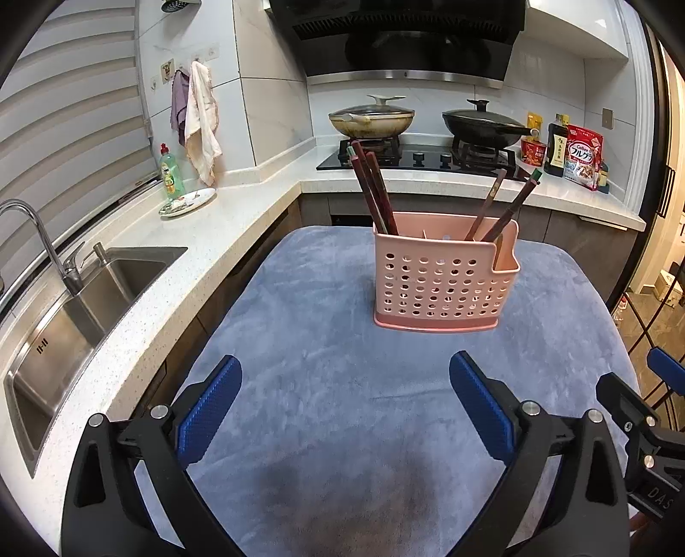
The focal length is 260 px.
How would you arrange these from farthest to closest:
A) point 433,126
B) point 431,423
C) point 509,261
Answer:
point 433,126 > point 509,261 > point 431,423

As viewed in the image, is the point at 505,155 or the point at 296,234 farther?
the point at 505,155

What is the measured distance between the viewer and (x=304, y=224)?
0.850 meters

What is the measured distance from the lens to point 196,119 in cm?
61.9

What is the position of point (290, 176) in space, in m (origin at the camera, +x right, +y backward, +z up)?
(-0.172, -0.793, 0.327)

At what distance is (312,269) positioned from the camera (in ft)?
1.570

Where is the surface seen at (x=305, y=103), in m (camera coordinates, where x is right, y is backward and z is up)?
(-0.182, -1.043, 0.826)

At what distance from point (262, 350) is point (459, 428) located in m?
0.269

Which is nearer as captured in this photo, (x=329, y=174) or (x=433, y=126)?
(x=329, y=174)

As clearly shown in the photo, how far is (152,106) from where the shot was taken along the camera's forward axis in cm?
63.3

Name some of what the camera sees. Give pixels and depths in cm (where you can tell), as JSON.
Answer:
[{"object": "steel sink", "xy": [81, 308]}, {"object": "plate", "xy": [187, 202], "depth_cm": 71.4}, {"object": "pink perforated utensil holder", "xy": [445, 278], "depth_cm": 28.9}, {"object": "blue-grey cloth", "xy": [326, 368], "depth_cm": 31.4}, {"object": "tap", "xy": [49, 245]}, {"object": "dish soap bottle", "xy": [171, 171], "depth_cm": 75.6}]

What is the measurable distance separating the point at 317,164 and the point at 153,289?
0.711 m

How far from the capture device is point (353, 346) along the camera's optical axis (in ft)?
1.111

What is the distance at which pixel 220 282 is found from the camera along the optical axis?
441 mm

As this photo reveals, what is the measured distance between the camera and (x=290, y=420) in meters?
0.260

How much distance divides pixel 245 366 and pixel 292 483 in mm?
168

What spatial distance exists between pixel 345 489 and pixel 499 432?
0.698 ft

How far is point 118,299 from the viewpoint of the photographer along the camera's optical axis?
0.545 m
